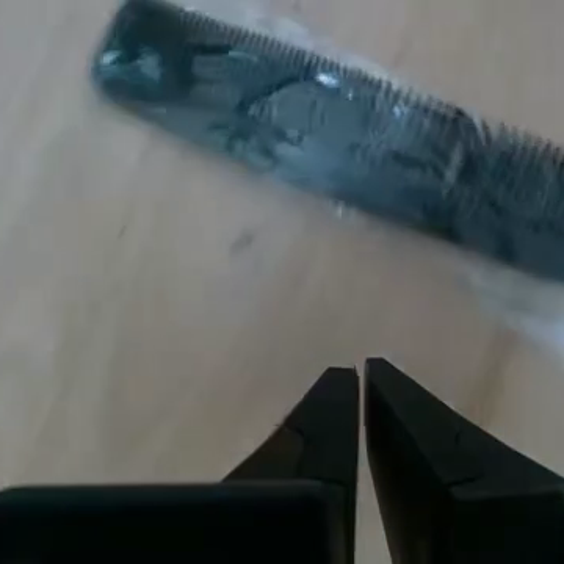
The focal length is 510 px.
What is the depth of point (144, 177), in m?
0.123
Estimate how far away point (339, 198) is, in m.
0.120
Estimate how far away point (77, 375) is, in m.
0.125
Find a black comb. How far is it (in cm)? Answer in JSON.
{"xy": [361, 140], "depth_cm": 11.8}
